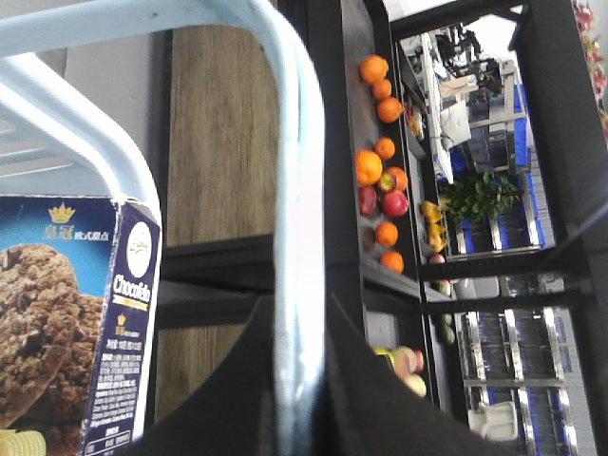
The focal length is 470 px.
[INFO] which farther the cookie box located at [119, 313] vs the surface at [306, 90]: the cookie box located at [119, 313]
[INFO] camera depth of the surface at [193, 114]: 1.365 m
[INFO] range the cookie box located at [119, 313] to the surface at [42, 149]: 0.086 m
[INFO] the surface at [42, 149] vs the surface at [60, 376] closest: the surface at [60, 376]
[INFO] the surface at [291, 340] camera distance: 0.084 m
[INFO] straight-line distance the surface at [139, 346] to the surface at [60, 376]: 0.038 m
